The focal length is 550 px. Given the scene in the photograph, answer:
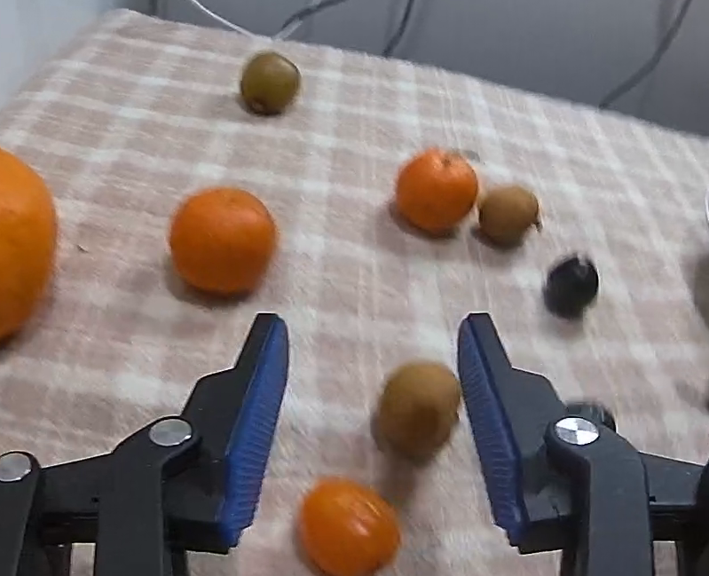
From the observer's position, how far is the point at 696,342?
22.3 cm

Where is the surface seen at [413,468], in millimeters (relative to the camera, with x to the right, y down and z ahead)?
(17, 55, 159)

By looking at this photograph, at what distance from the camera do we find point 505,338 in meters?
0.205

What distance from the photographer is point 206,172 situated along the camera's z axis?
23.2 centimetres

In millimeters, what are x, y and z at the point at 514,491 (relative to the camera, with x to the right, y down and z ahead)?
(23, 32, 76)

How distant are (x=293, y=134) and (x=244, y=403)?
201 millimetres

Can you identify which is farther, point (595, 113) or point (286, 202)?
point (595, 113)

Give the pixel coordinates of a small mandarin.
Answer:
[350,528]

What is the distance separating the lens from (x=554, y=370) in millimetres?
197

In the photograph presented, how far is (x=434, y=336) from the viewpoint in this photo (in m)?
0.198

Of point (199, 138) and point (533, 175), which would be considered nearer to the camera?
point (199, 138)

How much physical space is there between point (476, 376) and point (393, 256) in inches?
4.73

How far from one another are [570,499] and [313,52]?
0.326 meters

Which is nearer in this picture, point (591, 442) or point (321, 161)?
point (591, 442)

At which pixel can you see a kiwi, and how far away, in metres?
(418, 411), 0.150 metres

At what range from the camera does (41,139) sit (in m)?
0.219

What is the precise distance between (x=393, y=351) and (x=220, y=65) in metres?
0.212

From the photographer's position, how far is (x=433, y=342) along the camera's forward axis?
0.196 metres

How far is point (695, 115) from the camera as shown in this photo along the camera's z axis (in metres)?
0.545
